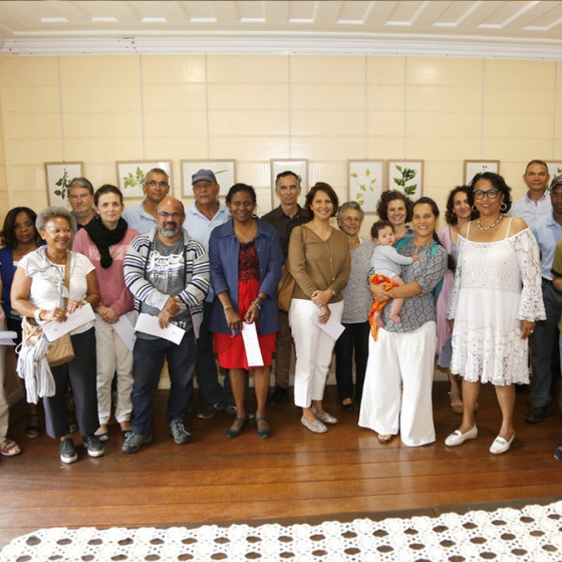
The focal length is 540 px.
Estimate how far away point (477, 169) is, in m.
5.21
